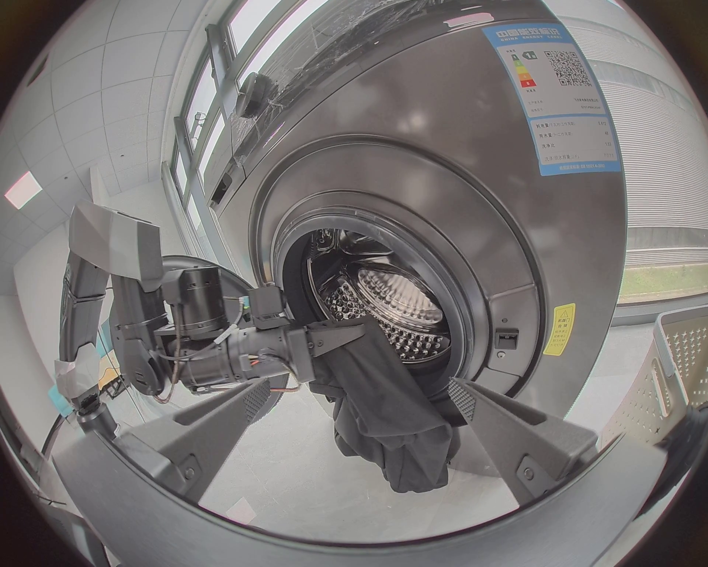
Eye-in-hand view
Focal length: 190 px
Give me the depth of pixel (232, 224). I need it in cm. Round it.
around 33 centimetres

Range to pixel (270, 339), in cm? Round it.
around 18 centimetres

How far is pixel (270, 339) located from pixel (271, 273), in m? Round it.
around 0.20 metres

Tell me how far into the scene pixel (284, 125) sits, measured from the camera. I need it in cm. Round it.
around 16 centimetres

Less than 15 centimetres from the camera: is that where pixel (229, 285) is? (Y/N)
N

